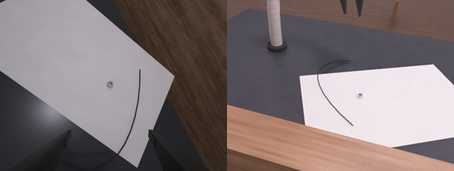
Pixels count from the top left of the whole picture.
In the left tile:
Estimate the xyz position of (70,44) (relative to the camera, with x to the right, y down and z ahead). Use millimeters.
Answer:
(-135, -128, 402)

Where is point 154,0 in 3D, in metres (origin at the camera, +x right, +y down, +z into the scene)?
(0.231, -0.476, 0.719)

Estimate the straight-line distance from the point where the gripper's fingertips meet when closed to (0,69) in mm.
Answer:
342

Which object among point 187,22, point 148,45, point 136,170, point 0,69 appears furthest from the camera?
point 148,45

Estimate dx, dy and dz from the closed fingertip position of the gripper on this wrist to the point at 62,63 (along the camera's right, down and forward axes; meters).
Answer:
(-0.147, -0.114, 0.244)

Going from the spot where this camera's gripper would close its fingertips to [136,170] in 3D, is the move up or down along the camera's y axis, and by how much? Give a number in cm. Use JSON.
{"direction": "down", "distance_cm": 19.3}

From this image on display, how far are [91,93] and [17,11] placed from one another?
0.322 metres

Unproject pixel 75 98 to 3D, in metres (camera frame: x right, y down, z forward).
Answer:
(-0.106, 0.036, 0.359)

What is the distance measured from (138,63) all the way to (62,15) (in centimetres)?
30.9

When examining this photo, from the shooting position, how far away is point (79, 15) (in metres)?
0.448

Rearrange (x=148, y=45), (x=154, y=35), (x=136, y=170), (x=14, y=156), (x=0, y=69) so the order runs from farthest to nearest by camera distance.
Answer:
(x=148, y=45), (x=154, y=35), (x=136, y=170), (x=0, y=69), (x=14, y=156)

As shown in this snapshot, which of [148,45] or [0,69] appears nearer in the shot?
[0,69]

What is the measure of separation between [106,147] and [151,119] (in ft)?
0.585

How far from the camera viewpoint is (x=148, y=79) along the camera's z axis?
1.564 ft

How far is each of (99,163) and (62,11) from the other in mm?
479

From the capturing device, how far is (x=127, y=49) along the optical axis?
0.482m

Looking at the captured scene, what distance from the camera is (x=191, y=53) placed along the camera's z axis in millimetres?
660

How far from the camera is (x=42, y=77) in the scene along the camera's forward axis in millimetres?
343

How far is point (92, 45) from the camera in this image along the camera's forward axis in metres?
0.431

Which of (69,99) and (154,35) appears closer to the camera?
(69,99)

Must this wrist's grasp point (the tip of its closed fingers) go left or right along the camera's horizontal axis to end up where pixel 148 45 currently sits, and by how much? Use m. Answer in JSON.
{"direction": "right", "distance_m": 0.239}

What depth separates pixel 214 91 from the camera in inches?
24.98

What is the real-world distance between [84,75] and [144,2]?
2.190 ft

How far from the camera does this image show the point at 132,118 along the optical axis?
1.328 feet

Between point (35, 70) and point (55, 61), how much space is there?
5.6 cm

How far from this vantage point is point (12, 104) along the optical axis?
303 mm

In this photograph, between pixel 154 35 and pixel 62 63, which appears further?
pixel 154 35
